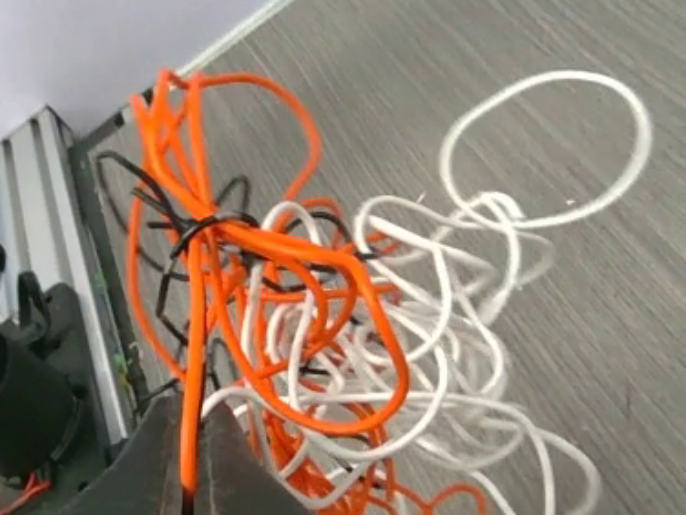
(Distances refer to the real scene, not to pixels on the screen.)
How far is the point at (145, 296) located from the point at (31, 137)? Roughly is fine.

~243 mm

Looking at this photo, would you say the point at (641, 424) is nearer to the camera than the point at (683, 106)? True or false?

True

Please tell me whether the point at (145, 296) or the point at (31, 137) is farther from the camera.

The point at (31, 137)

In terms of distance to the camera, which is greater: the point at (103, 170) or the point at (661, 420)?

The point at (103, 170)

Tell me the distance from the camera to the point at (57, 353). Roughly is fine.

~433 mm

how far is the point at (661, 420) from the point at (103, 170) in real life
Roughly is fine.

~390 mm

